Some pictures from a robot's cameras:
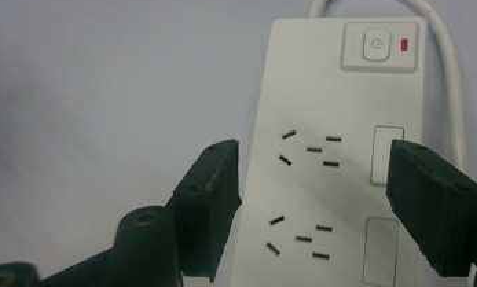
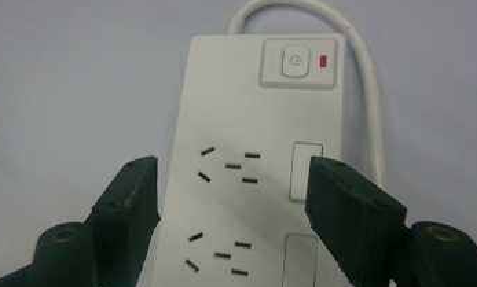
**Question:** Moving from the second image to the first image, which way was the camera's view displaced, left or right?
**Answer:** left

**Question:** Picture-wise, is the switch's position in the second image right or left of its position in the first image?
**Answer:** left

